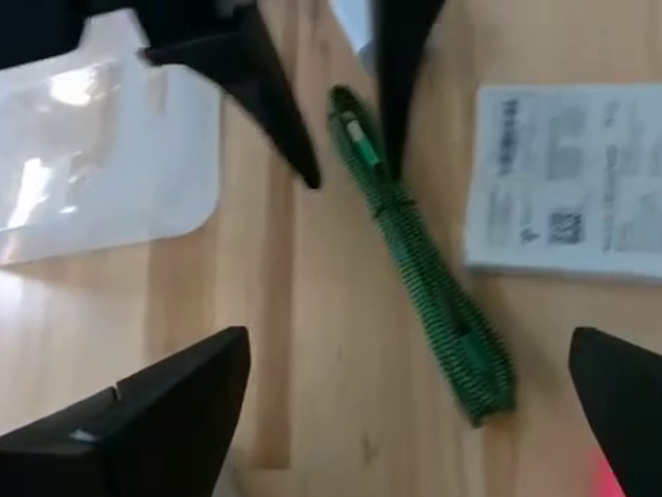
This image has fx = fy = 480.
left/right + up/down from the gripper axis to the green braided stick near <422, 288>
right by 0.3 inches; down by 0.9 inches
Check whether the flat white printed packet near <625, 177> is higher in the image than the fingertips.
yes
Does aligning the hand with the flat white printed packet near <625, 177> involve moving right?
yes
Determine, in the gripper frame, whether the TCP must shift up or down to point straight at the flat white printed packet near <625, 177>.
up
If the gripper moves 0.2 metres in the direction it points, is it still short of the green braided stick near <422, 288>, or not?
no
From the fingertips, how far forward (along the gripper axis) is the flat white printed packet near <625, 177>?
3.9 inches
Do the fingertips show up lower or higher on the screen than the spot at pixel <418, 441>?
higher
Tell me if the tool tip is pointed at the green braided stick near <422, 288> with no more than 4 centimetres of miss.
yes
